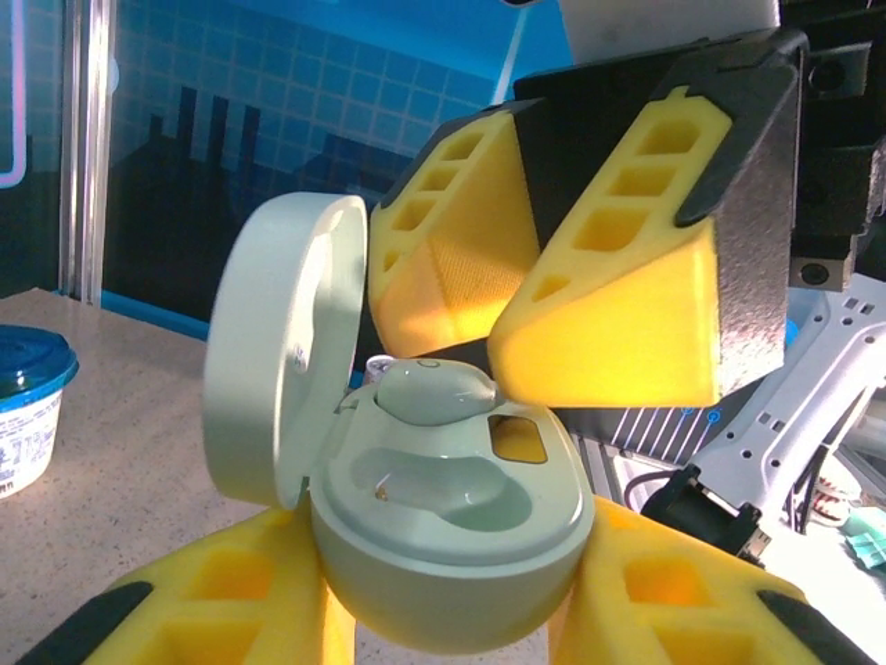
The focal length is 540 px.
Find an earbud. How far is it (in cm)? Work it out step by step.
Pixel: (429, 394)
Edges: (377, 392), (497, 392)
Apparent span = 497 - 377 = 120 px
Real span ≈ 2.1 cm
Depth = focal length * real span / apparent span = 540 * 2.1 / 120 = 9.4 cm
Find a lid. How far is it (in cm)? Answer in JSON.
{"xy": [284, 326], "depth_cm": 6.4}
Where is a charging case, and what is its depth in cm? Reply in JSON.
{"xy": [450, 527], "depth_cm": 6.6}
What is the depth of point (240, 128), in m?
0.68
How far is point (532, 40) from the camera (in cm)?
60.4
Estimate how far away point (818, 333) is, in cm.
39.6
